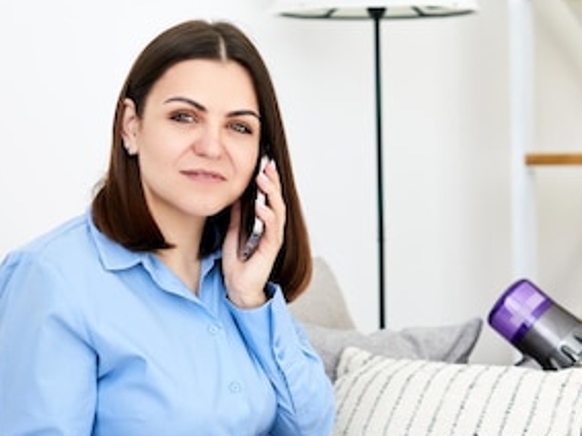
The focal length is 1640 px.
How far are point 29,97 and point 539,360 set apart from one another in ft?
3.32

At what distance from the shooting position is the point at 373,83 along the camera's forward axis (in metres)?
3.76

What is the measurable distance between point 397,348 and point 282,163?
2.01 ft

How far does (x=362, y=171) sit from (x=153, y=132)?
1683mm

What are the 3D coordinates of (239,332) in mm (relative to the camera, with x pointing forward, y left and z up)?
(2149, 67, -149)

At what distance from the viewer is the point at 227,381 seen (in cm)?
204

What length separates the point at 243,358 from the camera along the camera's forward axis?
2095mm

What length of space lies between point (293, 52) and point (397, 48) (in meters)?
0.41

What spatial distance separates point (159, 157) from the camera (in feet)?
6.84

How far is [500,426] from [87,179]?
1.05m

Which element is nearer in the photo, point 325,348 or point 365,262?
point 325,348

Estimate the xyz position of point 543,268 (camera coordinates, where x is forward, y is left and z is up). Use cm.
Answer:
(450, -70, -14)

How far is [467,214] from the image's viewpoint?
4.11 metres

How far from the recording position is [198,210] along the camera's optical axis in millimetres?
2087

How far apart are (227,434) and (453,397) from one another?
0.52 m

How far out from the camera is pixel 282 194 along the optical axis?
2.22m

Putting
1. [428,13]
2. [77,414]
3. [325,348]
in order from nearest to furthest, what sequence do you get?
1. [77,414]
2. [325,348]
3. [428,13]

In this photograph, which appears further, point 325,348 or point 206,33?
point 325,348

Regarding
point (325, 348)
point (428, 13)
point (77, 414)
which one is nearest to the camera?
point (77, 414)

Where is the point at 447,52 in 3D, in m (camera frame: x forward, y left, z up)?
(4.00, -0.38, 0.40)

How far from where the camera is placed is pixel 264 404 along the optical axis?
2.10 meters

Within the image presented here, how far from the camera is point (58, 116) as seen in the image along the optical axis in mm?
2985

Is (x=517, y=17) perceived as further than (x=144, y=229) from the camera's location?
Yes
